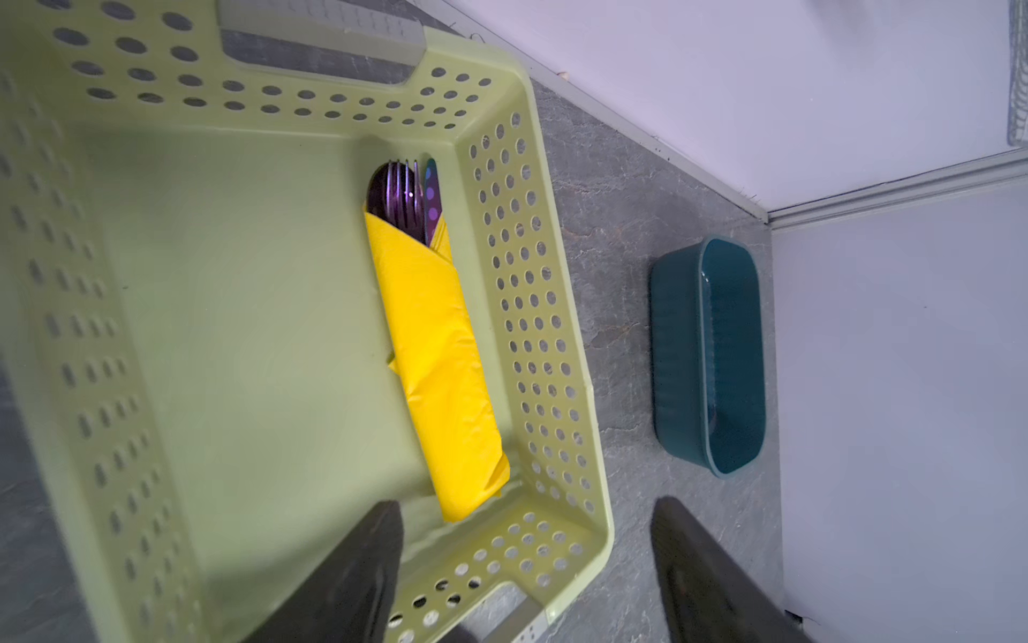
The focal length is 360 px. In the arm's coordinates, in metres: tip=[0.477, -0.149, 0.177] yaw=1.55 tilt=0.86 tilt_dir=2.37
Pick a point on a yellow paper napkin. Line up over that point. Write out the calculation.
Yellow paper napkin: pixel (439, 361)
Going straight down, the gripper lands at: (351, 436)
Error right in the picture ≈ 0.047 m
Error up in the picture ≈ 0.041 m
Picture right, in the arm's axes = (cos(yaw), sin(yaw)) = (cos(1.55), sin(1.55)) = (0.021, 1.000)
Picture up, in the arm's axes = (-sin(yaw), cos(yaw)) = (-1.000, 0.021)
Move = error right · picture right + error up · picture up = 0.047 · (0.021, 1.000) + 0.041 · (-1.000, 0.021) = (-0.040, 0.048) m
New position = tip + move = (0.477, -0.149) + (-0.040, 0.048) = (0.437, -0.101) m
Length of the move = √((-0.040)² + 0.048²) = 0.062 m
Lined up already (within 0.02 m)? 0.062 ≥ 0.02, so no
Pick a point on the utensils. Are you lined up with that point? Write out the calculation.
Utensils: pixel (401, 194)
Going straight down, the gripper lands at: (351, 436)
Error right in the picture ≈ 0.013 m
Error up in the picture ≈ 0.135 m
Picture right, in the arm's axes = (cos(yaw), sin(yaw)) = (cos(1.55), sin(1.55)) = (0.021, 1.000)
Picture up, in the arm's axes = (-sin(yaw), cos(yaw)) = (-1.000, 0.021)
Move = error right · picture right + error up · picture up = 0.013 · (0.021, 1.000) + 0.135 · (-1.000, 0.021) = (-0.135, 0.016) m
New position = tip + move = (0.477, -0.149) + (-0.135, 0.016) = (0.342, -0.133) m
Length of the move = √((-0.135)² + 0.016²) = 0.136 m
Lined up (within 0.02 m)? 0.136 ≥ 0.02, so no
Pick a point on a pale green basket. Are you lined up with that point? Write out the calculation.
Pale green basket: pixel (528, 278)
Going straight down, the gripper lands at: (351, 436)
Error right in the picture ≈ 0.098 m
Error up in the picture ≈ 0.095 m
Picture right, in the arm's axes = (cos(yaw), sin(yaw)) = (cos(1.55), sin(1.55)) = (0.021, 1.000)
Picture up, in the arm's axes = (-sin(yaw), cos(yaw)) = (-1.000, 0.021)
Move = error right · picture right + error up · picture up = 0.098 · (0.021, 1.000) + 0.095 · (-1.000, 0.021) = (-0.093, 0.100) m
New position = tip + move = (0.477, -0.149) + (-0.093, 0.100) = (0.384, -0.049) m
Length of the move = √((-0.093)² + 0.100²) = 0.137 m
Lined up (within 0.02 m)? 0.137 ≥ 0.02, so no
